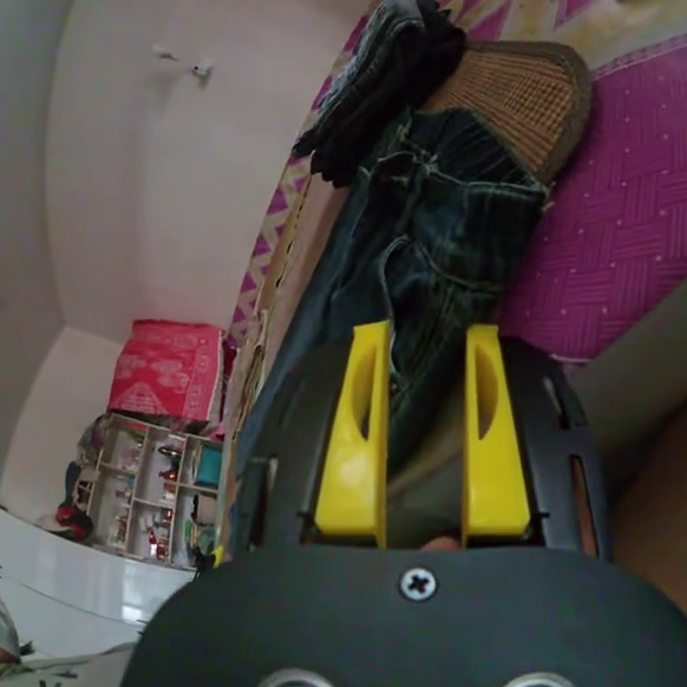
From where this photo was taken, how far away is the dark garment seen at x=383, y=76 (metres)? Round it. 0.5
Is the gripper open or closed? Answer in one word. Open
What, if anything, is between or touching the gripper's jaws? Part of a pair of dark blue jeans appears between the jaws, though it isn't clear that they're touching it.
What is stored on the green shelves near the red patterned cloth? The shelves are whitish, not green; they hold assorted small items.
